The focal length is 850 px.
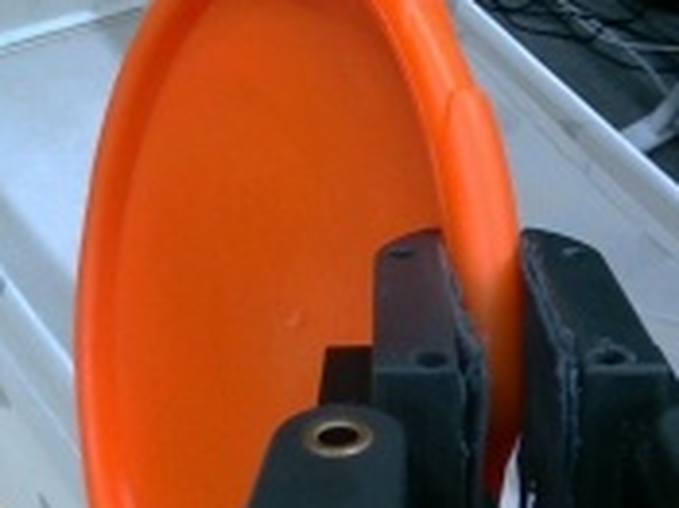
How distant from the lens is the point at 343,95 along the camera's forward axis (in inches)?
6.82

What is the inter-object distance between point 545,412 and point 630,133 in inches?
72.57

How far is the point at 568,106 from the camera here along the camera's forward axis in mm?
409

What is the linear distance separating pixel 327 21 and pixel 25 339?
0.144 meters

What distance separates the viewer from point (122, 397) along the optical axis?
249 millimetres

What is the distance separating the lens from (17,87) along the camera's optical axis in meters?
0.537

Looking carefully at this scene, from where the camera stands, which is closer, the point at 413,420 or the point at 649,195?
the point at 413,420

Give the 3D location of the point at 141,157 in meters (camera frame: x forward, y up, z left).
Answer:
(0.238, 0.027, 0.054)

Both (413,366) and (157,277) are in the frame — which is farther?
(157,277)

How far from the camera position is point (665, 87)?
1.966 meters

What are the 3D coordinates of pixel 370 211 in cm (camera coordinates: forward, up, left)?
(17.0, 0.9, -0.7)

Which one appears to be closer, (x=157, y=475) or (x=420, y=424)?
(x=420, y=424)

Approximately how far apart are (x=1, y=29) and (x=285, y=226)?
1.398ft

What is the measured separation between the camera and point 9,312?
261mm

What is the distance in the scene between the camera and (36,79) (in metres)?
0.544

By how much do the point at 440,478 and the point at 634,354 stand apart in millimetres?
21

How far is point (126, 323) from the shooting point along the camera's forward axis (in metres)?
0.250
